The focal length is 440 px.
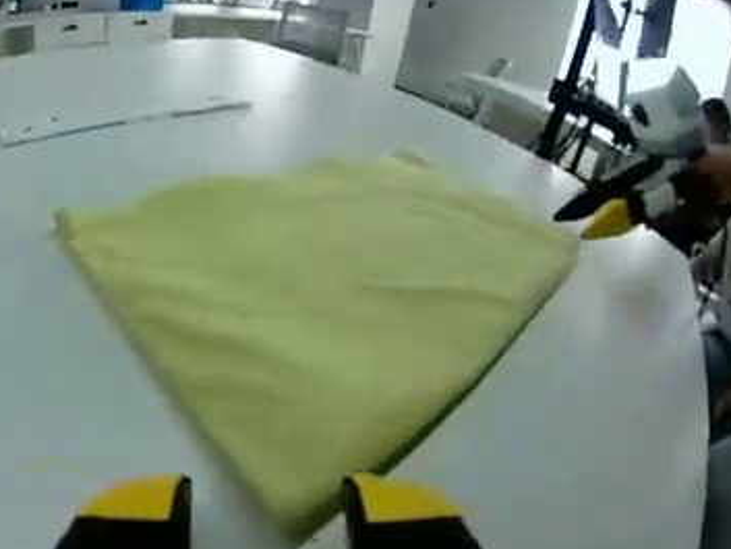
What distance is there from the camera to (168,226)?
0.24 meters

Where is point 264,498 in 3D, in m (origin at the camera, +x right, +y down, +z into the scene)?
(-0.031, 0.076, 0.133)

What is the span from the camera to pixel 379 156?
0.45m

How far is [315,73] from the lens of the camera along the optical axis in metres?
0.81

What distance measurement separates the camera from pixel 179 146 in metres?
0.35

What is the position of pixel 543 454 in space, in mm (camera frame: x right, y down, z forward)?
(89, 82, 187)

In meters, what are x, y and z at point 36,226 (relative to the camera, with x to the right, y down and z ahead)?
(-0.193, -0.032, 0.209)

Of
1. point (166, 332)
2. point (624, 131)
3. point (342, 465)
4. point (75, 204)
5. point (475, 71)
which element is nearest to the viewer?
point (342, 465)

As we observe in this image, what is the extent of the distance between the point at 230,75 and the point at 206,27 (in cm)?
261.3

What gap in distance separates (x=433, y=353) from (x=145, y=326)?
139 mm

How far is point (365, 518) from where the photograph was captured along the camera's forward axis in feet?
0.30

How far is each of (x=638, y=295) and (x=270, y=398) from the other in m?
0.38

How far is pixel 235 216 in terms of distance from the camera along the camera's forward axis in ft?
0.88

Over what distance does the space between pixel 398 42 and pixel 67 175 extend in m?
4.71

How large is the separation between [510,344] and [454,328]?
38 millimetres

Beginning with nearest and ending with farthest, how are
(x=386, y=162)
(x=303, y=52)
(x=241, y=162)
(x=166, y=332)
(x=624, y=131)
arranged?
(x=166, y=332) → (x=241, y=162) → (x=386, y=162) → (x=624, y=131) → (x=303, y=52)

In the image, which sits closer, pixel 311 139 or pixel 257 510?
pixel 257 510

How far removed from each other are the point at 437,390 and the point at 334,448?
6.3 cm

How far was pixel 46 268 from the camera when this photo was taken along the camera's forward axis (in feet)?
0.61

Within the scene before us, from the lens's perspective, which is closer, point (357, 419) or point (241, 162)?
point (357, 419)

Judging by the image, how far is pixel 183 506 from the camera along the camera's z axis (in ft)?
0.29

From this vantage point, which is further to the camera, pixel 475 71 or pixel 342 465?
pixel 475 71

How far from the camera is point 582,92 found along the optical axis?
2.510 feet
